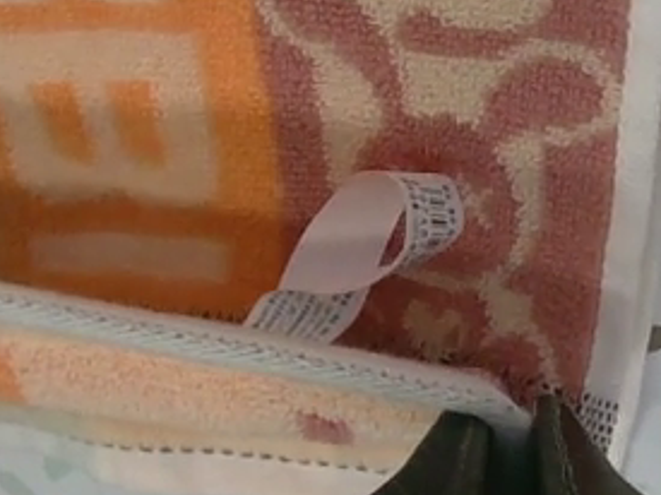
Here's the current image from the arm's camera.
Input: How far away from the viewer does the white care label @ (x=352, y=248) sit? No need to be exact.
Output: 15 centimeters
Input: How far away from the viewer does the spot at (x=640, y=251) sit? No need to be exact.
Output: 16 centimeters
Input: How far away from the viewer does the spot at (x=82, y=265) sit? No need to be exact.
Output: 20 centimeters
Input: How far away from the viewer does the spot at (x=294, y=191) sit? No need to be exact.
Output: 18 centimeters
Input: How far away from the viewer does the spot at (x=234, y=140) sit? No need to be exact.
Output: 18 centimeters
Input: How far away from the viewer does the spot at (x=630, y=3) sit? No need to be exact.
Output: 14 centimeters
